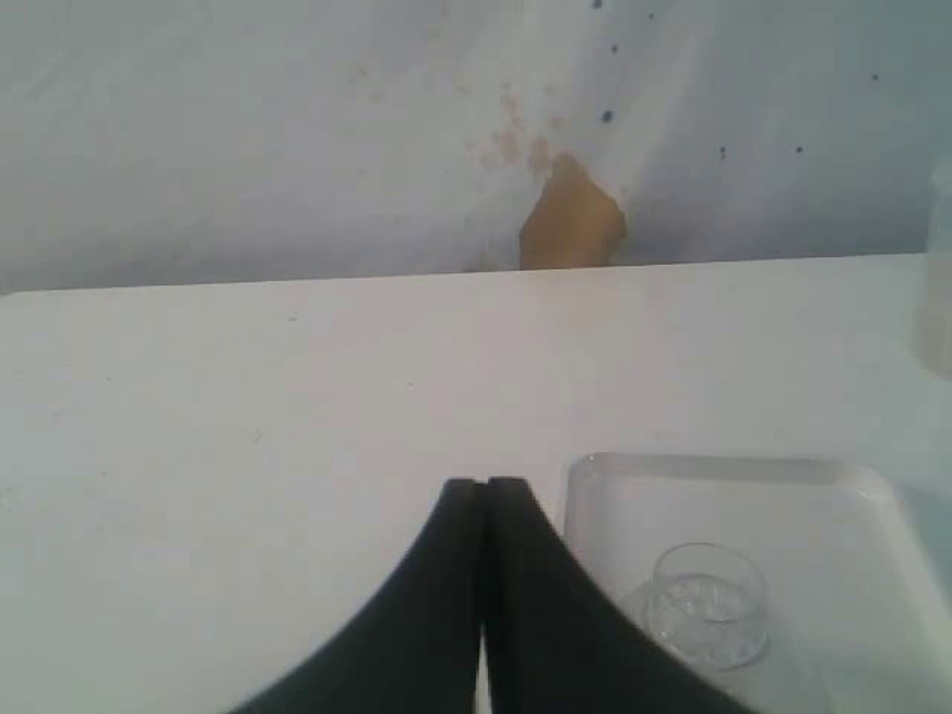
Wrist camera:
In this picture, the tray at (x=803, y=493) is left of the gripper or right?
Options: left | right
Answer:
right
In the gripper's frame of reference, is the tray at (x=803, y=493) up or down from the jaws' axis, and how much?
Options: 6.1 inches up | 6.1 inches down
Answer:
6.1 inches down
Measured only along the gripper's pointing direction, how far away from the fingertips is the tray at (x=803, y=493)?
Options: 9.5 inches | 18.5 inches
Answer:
9.5 inches
